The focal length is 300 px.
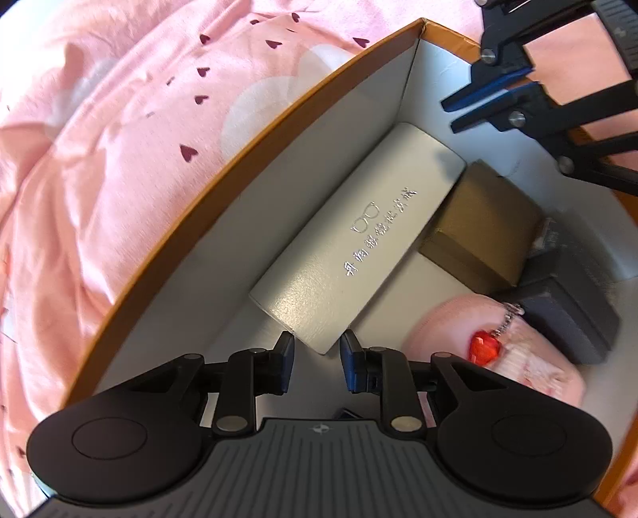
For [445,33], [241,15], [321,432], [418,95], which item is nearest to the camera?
[321,432]

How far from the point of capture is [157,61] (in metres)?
0.22

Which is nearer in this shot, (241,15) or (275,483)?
(275,483)

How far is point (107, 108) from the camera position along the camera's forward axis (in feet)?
0.72

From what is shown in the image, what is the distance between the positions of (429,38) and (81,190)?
275 millimetres

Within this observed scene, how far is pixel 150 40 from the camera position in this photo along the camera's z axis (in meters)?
0.23

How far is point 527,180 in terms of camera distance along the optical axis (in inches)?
6.25

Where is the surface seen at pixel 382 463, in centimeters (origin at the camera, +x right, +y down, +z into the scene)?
(1.3, 4.0, 4.9)

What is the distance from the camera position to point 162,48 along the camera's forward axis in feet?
0.78

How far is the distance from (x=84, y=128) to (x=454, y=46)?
35.6cm

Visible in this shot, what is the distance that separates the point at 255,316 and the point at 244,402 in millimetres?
117

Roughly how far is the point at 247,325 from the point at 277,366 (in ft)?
0.30

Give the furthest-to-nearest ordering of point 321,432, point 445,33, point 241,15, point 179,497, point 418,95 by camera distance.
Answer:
point 241,15 > point 418,95 > point 445,33 > point 321,432 > point 179,497

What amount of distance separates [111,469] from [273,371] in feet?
0.21

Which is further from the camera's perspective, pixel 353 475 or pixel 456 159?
pixel 456 159

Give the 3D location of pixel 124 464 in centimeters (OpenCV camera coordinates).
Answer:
(-3.9, 4.0, 4.0)

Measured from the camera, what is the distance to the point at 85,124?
0.748 feet

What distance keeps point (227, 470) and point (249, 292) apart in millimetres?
137

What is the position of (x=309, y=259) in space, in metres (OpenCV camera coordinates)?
(-0.006, -0.004, 0.179)

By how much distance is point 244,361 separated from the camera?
90 mm

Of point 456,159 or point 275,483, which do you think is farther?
point 456,159

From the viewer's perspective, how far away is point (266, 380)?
9.4 centimetres

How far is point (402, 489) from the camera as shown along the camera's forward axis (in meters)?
0.04
